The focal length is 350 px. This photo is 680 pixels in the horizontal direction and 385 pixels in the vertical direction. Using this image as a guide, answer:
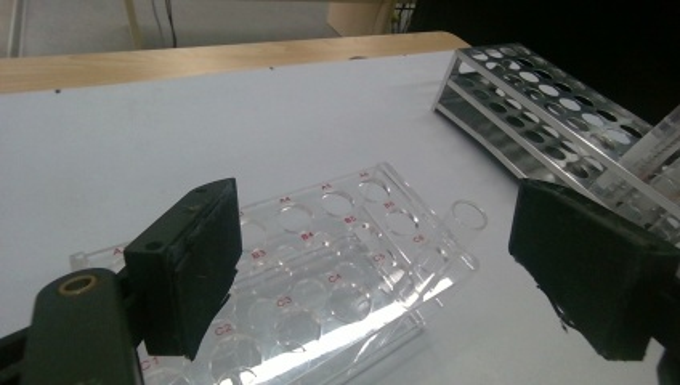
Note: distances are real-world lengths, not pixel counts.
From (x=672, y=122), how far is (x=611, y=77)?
2.797 feet

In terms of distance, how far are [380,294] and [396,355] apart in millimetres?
75

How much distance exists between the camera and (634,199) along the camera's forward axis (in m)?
0.259

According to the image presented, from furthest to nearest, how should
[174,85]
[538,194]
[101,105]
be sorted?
[174,85] → [101,105] → [538,194]

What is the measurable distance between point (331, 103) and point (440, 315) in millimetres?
237

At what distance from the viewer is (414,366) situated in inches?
7.84

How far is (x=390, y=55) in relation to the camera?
0.522 meters

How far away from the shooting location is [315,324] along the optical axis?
0.442 feet

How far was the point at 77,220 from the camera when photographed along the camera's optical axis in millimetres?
222

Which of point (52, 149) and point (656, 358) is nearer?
point (656, 358)

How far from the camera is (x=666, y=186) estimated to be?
245mm

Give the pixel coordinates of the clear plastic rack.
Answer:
(321,265)

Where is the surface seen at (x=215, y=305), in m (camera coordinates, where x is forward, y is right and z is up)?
(0.080, -0.029, -0.026)

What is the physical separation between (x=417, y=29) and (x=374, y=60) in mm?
1158

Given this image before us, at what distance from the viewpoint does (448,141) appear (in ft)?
1.179

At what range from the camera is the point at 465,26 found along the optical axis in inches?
49.19

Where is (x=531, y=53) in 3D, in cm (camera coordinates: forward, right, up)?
(37.2, 20.6, 15.0)

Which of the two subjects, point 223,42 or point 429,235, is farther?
point 223,42
